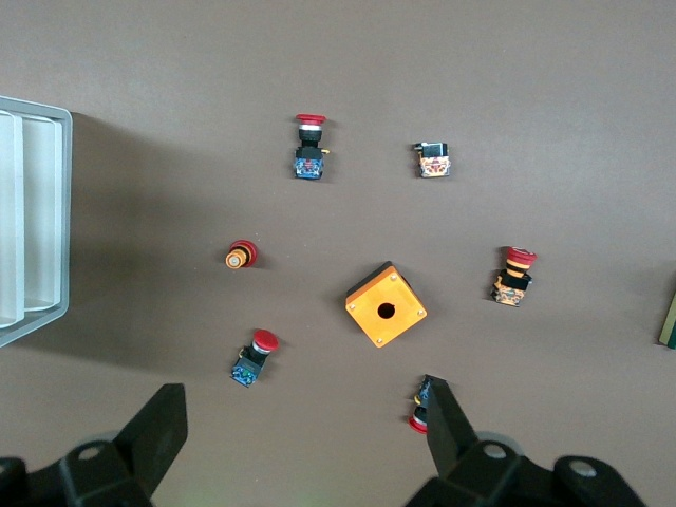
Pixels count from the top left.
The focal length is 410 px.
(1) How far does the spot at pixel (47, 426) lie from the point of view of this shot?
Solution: 63.5 cm.
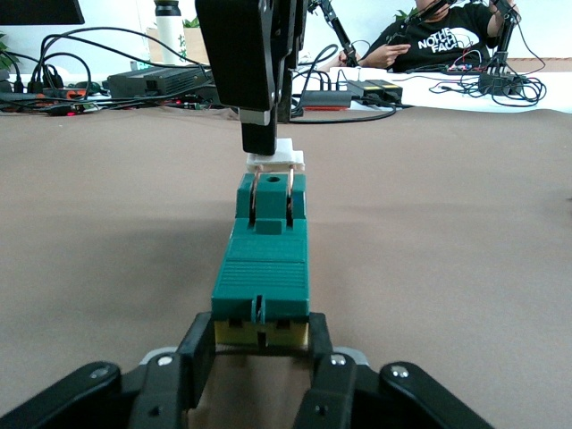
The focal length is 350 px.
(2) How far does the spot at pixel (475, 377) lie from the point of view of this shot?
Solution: 14.6 cm.
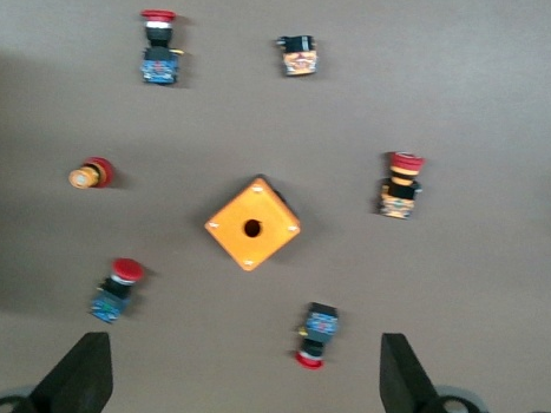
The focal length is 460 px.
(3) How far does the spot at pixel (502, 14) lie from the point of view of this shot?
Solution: 49.9 cm.
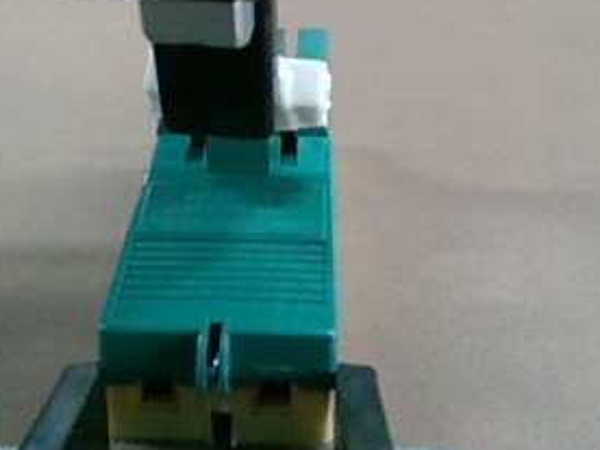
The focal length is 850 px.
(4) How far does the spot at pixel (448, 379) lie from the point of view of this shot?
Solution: 18.2 cm.
